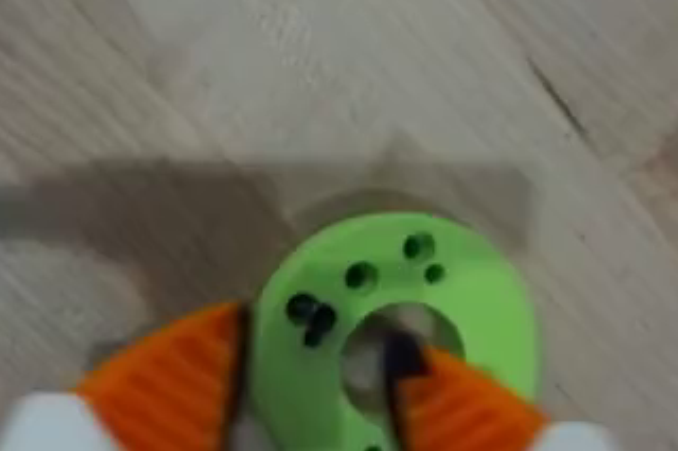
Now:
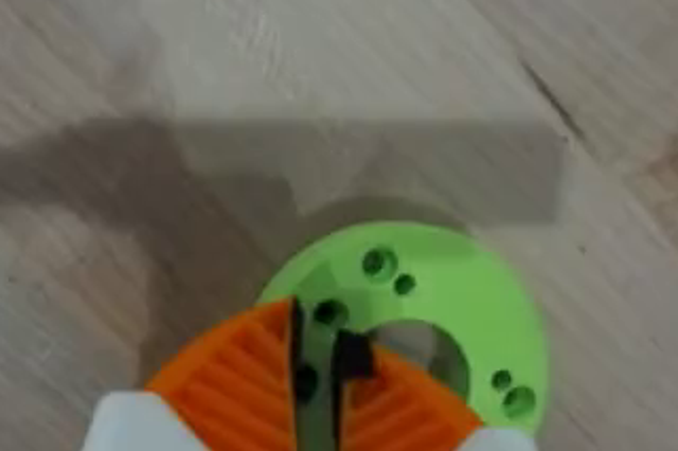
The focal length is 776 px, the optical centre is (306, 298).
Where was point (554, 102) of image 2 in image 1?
[558, 100]
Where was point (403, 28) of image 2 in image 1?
[421, 27]
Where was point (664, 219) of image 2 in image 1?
[658, 212]
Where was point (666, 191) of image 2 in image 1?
[660, 187]
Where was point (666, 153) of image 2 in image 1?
[660, 151]
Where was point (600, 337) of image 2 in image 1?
[597, 322]
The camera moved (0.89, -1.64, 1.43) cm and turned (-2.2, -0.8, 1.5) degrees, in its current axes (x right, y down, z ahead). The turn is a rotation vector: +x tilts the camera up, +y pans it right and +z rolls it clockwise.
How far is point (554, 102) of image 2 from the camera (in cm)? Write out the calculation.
Same point in image 1: (558, 100)
Lens distortion: small
With the camera's turn undone = (558, 100) rotated by (2.2, 0.8, -1.5) degrees = (567, 60)
Shift in y = 60 - 102 = -42 px
Pixels from centre = 60 - 298 = -238 px
Depth = (focal length * move down - pixels from centre * move ahead) / shift = (776 * (-1.64) - (-238) * 1.43) / (-42) = (-1272.64 - (-340.34)) / (-42) = -932.3 / (-42) = 22.2 cm
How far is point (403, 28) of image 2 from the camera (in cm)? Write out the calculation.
Same point in image 1: (421, 27)
Lens distortion: small
With the camera's turn undone = (421, 27) rotated by (2.2, 0.8, -1.5) degrees = (426, -11)
Shift in y = -11 - 28 = -39 px
Pixels from centre = -11 - 298 = -309 px
Depth = (focal length * move down - pixels from centre * move ahead) / shift = (776 * (-1.64) - (-309) * 1.43) / (-39) = (-1272.64 - (-441.87)) / (-39) = -830.77 / (-39) = 21.3 cm
